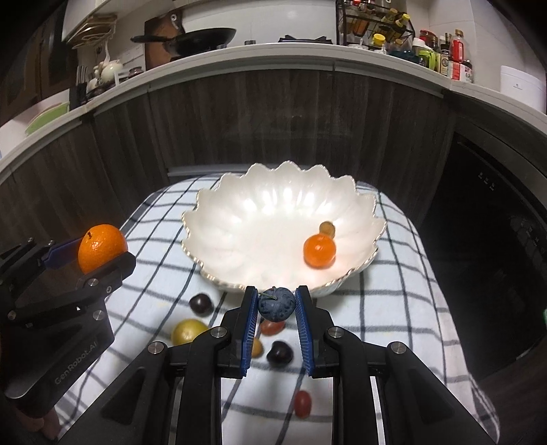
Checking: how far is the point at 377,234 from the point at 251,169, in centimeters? 25.7 cm.
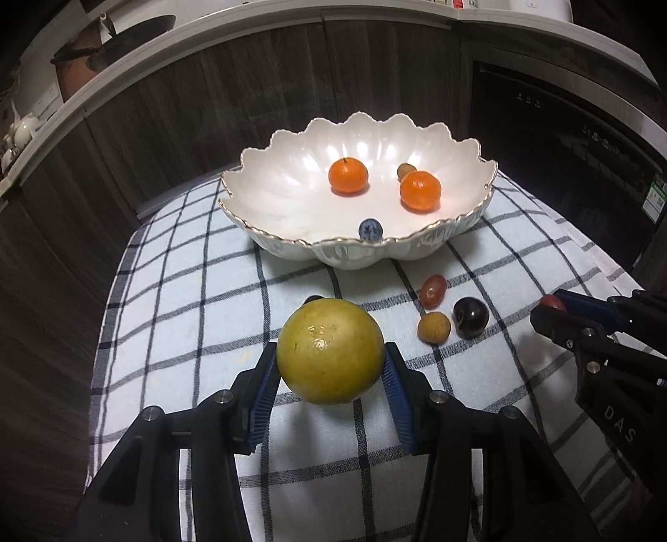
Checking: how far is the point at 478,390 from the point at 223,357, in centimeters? 19.0 cm.
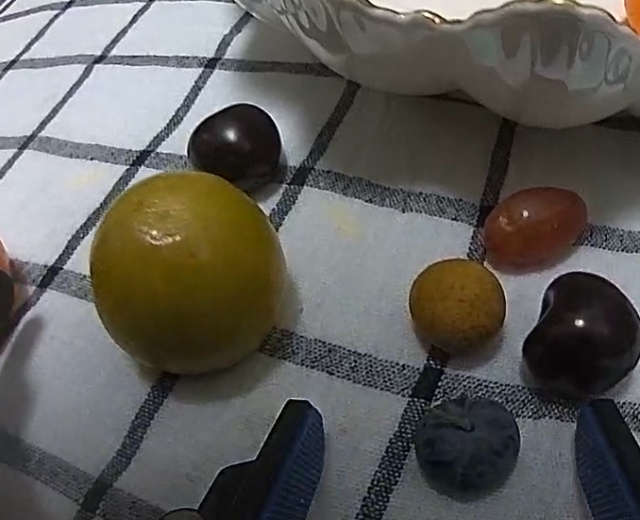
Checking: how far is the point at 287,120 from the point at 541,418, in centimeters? 13.0 cm.
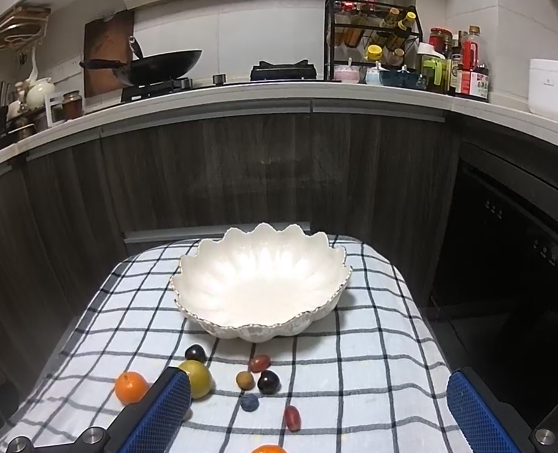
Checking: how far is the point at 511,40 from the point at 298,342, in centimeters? 101.2 cm.
